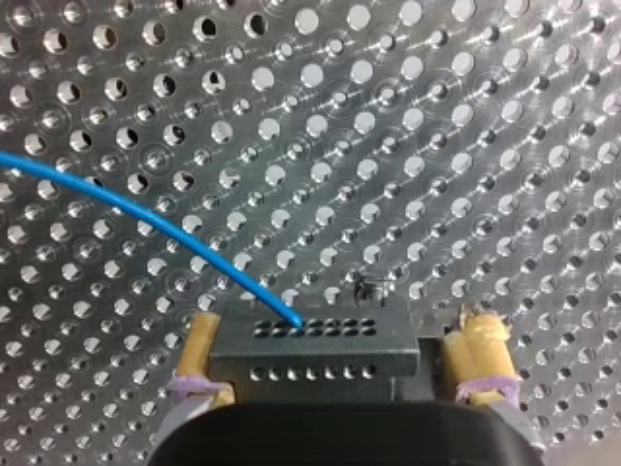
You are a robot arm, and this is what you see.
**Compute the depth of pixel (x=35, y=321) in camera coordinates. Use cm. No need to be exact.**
29

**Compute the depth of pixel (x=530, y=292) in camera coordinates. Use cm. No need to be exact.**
27

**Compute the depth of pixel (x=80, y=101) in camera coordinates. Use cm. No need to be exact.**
25

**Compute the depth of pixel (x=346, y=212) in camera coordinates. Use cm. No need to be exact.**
26

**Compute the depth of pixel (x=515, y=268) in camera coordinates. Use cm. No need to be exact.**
26

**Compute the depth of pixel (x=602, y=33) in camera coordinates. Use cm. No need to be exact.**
23

